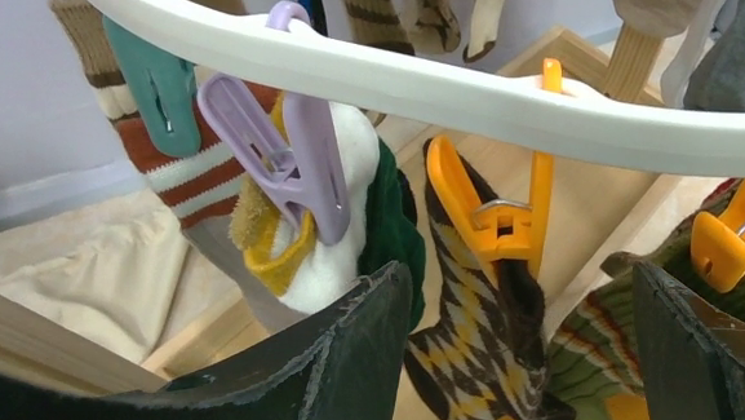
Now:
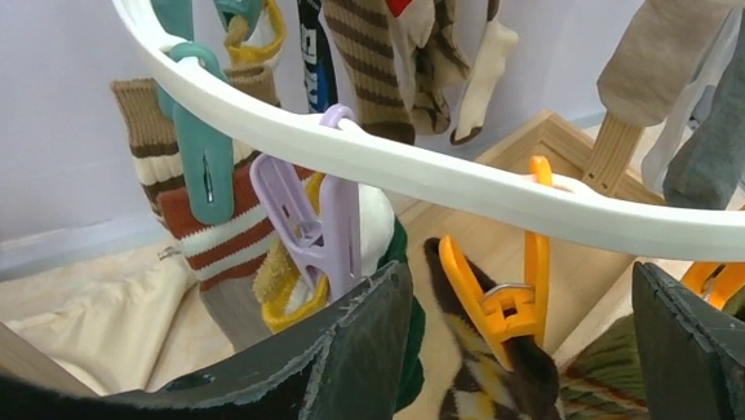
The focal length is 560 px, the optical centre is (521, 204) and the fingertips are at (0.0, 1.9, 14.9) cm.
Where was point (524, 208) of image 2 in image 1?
[524, 120]
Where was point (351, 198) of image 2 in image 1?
[322, 119]
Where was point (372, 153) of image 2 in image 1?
[331, 59]
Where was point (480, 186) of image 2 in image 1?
[468, 95]
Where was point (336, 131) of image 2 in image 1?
[284, 34]
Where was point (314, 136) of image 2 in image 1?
[258, 41]
